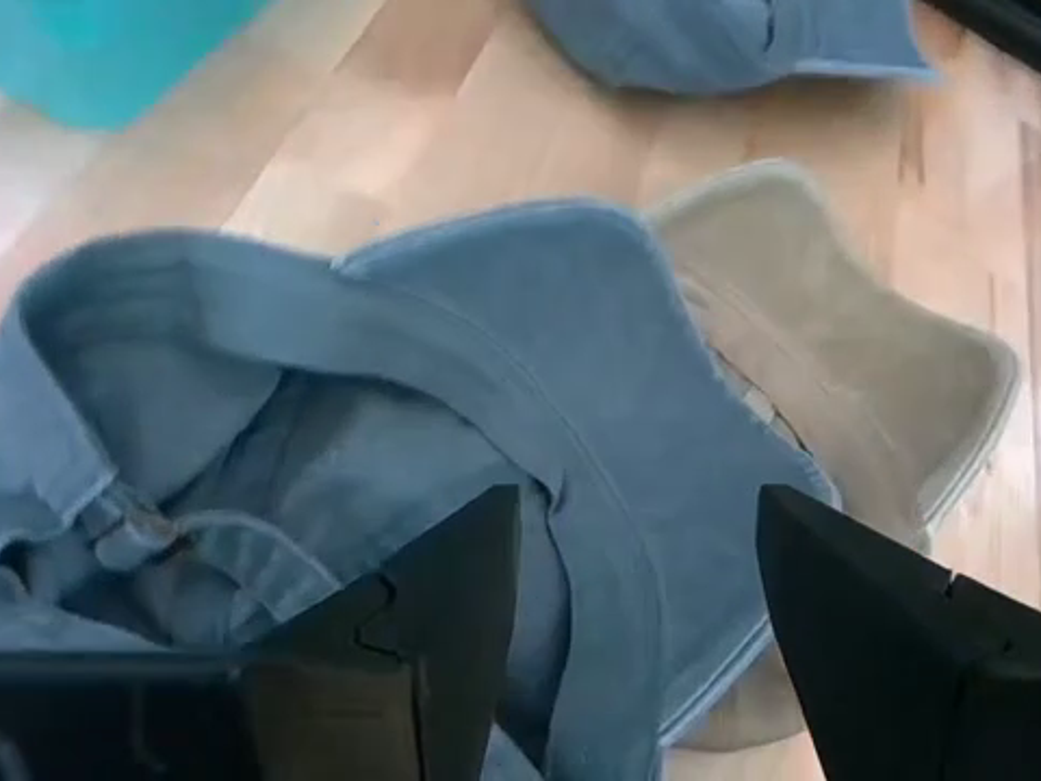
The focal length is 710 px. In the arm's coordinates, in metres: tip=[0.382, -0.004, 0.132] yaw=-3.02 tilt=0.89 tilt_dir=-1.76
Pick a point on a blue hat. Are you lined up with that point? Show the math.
Blue hat: at (419, 434)
Where the gripper would land if lowered straight down: (456, 648)
Offset right in the picture ≈ -0.023 m
Offset up in the picture ≈ 0.059 m
Picture right, in the arm's axes = (cos(yaw), sin(yaw)) = (cos(-3.02), sin(-3.02)) = (-0.993, -0.121)
Picture up, in the arm's axes = (-sin(yaw), cos(yaw)) = (0.121, -0.993)
Move = offset right × picture right + offset up × picture up = -0.023 × (-0.993, -0.121) + 0.059 × (0.121, -0.993) = (0.030, -0.056) m
New position = tip + move = (0.382, -0.004) + (0.030, -0.056) = (0.412, -0.060) m
Length of the move = √(0.030² + (-0.056)²) = 0.064 m
Lined up (within 0.02 m)? 0.064 ≥ 0.02, so no
